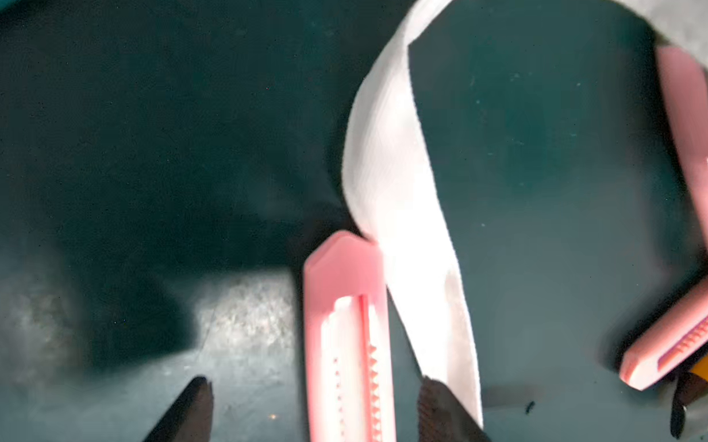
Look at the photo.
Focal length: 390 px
Question: Give the depth of the strap at pixel <403, 185> relative to the camera. Tell me briefly.
Answer: The strap at pixel <403, 185> sits about 11.5 cm away.

Question: Tell me how far into the scene the point at <150, 307> sits, measured from the camera. Tell me briefly.
Answer: 9.9 cm.

Question: Is the point at <578, 55> or is the point at <149, 27> the farther one from the camera? Tell me briefly.
Answer: Looks like the point at <578, 55>.

Question: From the camera, how far is the point at <368, 321>? Tell me briefly.
Answer: It's about 11.7 cm away.

Question: From the camera, how far is the point at <187, 421>? Tell me briefly.
Answer: Somewhere near 7.9 cm.

Question: camera to the point at <189, 115> distance pls
Tell me briefly.
Answer: It's roughly 8.9 cm from the lens.

Question: Please tell me the depth of the point at <618, 355> as seen from the camera. Tell me briefly.
Answer: Approximately 20.5 cm.

Question: Estimate the real-world distance between the strap at pixel <403, 185> and the point at <187, 421>. Tell me briefly.
Answer: I get 7.7 cm.

